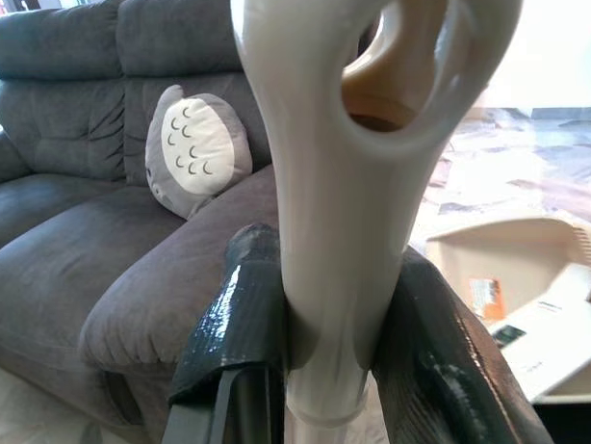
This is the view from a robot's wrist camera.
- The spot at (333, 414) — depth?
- ~4 in
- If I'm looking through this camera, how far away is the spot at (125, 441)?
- ~35 in
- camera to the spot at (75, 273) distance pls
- ~30 in
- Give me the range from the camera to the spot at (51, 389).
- ~30 in
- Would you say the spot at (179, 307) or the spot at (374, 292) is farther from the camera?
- the spot at (179, 307)
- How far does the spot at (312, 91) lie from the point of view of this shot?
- ~3 in
